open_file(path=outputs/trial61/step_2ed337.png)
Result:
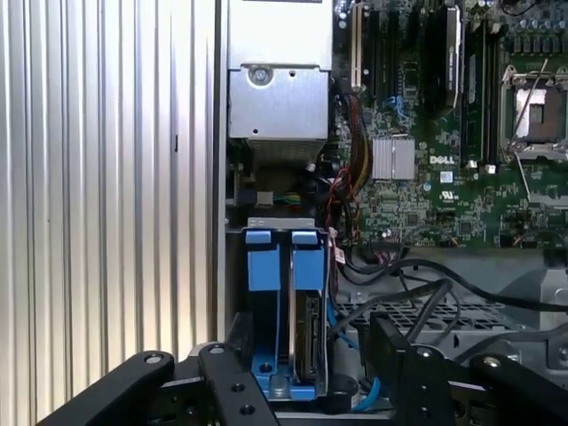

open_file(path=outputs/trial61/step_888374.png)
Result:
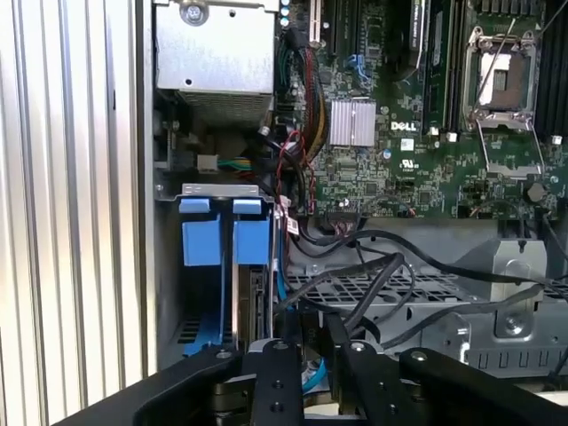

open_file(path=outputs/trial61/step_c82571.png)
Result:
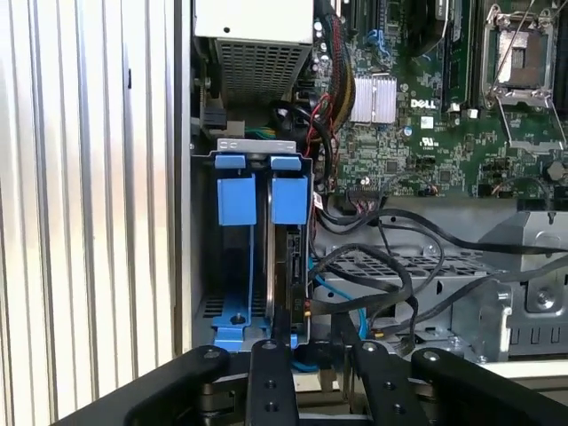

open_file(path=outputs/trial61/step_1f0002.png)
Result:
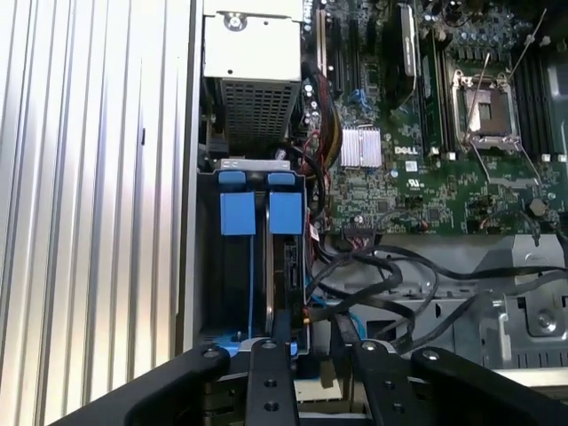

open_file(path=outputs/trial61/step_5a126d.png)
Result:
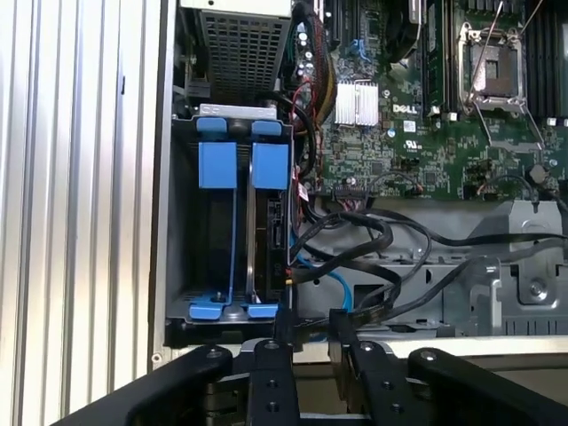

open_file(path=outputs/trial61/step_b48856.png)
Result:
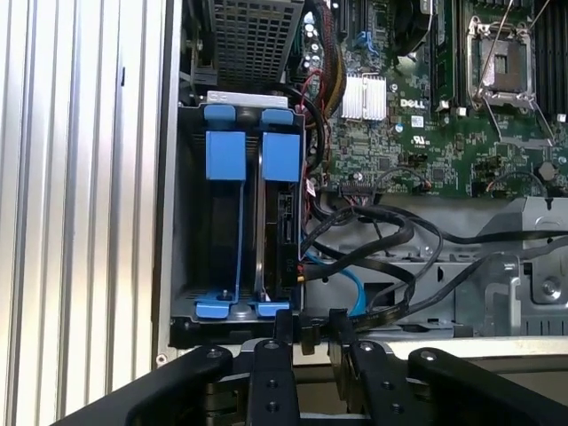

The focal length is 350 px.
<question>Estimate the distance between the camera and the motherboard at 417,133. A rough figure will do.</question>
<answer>~35 cm</answer>
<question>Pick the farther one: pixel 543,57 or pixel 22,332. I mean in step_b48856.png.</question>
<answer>Pixel 543,57</answer>
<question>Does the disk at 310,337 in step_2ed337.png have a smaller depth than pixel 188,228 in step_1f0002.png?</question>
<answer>No</answer>
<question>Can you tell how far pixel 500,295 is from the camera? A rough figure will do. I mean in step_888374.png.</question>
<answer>~29 cm</answer>
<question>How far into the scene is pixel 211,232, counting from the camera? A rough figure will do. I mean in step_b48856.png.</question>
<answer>~33 cm</answer>
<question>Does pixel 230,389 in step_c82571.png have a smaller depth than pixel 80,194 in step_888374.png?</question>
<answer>Yes</answer>
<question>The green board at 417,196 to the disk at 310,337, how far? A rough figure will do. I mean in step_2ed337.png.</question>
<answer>~21 cm</answer>
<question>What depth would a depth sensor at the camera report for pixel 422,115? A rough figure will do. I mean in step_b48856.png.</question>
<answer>~35 cm</answer>
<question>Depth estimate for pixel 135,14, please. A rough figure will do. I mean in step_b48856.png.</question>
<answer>~34 cm</answer>
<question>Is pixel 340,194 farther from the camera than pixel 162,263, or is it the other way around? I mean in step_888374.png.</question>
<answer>Pixel 340,194</answer>
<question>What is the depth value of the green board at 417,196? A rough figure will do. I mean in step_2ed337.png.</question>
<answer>~37 cm</answer>
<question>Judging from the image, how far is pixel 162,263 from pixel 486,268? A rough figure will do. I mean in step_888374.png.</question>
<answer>~26 cm</answer>
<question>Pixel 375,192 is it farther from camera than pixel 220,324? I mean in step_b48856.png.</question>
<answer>Yes</answer>
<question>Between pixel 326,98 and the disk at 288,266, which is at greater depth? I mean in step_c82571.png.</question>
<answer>Pixel 326,98</answer>
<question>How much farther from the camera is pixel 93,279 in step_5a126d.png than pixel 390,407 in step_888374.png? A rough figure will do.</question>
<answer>25 cm</answer>
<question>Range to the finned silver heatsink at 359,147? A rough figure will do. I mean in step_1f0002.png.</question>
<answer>~37 cm</answer>
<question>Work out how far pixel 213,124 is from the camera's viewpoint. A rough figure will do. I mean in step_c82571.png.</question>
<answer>~21 cm</answer>
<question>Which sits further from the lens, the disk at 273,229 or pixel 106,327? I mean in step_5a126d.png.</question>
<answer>Pixel 106,327</answer>
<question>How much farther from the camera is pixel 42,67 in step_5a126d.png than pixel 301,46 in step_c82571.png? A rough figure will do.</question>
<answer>14 cm</answer>
